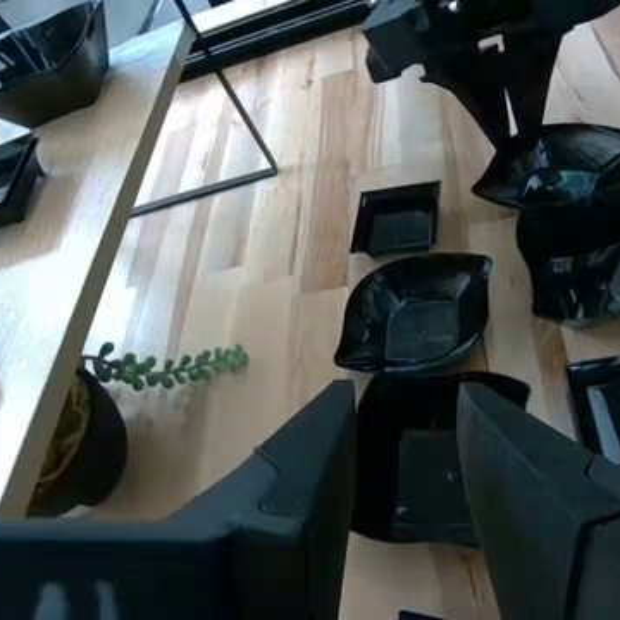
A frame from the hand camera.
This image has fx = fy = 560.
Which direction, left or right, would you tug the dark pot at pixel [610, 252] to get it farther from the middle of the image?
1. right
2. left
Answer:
1
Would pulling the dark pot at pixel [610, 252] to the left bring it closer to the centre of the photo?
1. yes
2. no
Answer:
1
